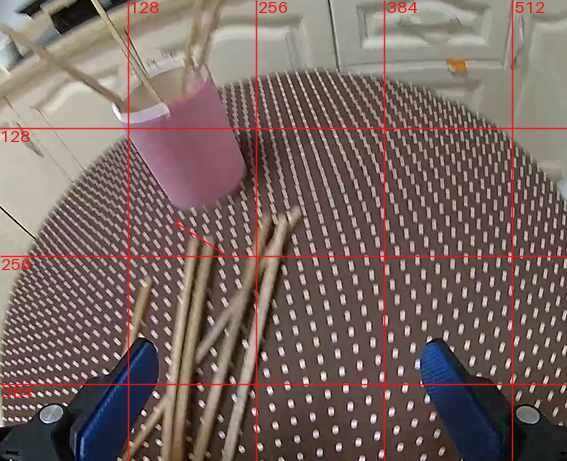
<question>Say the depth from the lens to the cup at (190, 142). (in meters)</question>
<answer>Roughly 0.250 metres from the viewpoint.</answer>
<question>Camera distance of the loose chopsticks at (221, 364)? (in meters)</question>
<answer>Around 0.215 metres.</answer>
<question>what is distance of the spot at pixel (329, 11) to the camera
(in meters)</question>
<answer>Depth: 0.576 metres.</answer>
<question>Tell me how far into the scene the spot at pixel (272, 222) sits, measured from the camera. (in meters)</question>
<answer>Close to 0.280 metres.</answer>
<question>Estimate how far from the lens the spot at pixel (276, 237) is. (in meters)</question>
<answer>Close to 0.262 metres.</answer>
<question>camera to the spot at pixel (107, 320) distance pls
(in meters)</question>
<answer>About 0.260 metres from the camera.</answer>
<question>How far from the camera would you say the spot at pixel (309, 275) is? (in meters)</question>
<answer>Around 0.249 metres.</answer>
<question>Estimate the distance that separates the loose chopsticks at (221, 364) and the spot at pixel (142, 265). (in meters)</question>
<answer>0.121 metres</answer>
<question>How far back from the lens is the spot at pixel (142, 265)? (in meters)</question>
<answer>Roughly 0.284 metres from the viewpoint.</answer>
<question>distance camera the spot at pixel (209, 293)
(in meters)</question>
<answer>I'd say 0.256 metres.</answer>
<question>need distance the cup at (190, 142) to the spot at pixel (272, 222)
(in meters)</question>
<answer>approx 0.090 metres</answer>
